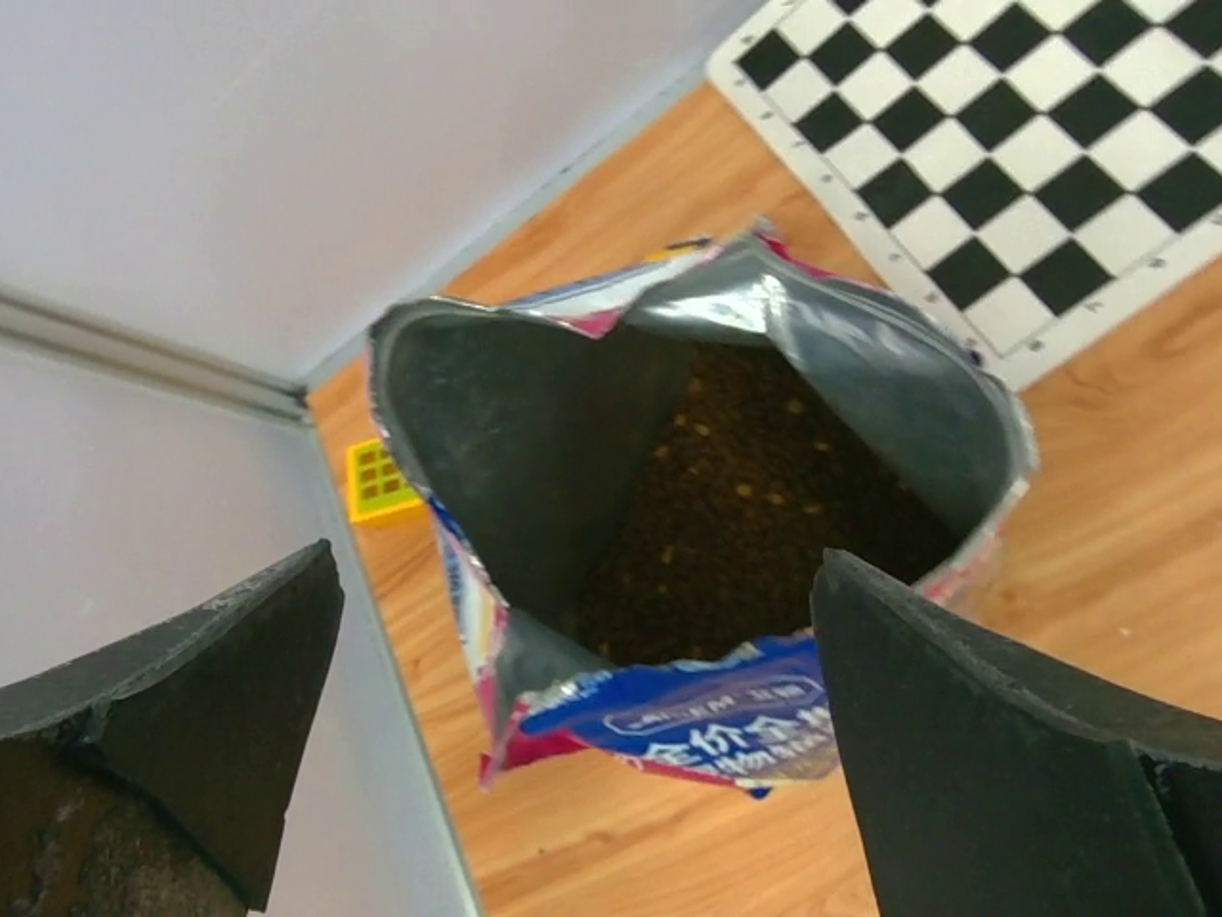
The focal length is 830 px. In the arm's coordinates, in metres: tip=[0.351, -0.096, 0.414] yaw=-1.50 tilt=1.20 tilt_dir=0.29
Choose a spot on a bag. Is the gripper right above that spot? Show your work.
Bag: at (665, 425)
Where the gripper would land: (900, 643)
Gap right in the image ≈ -0.109 m
Gap up in the image ≈ 0.125 m
Image right, in the arm's axes = (cos(yaw), sin(yaw)) = (cos(-1.50), sin(-1.50)) = (0.071, -0.997)
Image up, in the arm's axes = (-sin(yaw), cos(yaw)) = (0.997, 0.071)
Move = gap right * image right + gap up * image up = -0.109 * (0.071, -0.997) + 0.125 * (0.997, 0.071) = (0.117, 0.118) m
Goal = tip + move = (0.351, -0.096) + (0.117, 0.118) = (0.468, 0.022) m
Length of the move = sqrt(0.117^2 + 0.118^2) = 0.166 m
Lined up (within 0.02 m)? 0.166 >= 0.02, so no
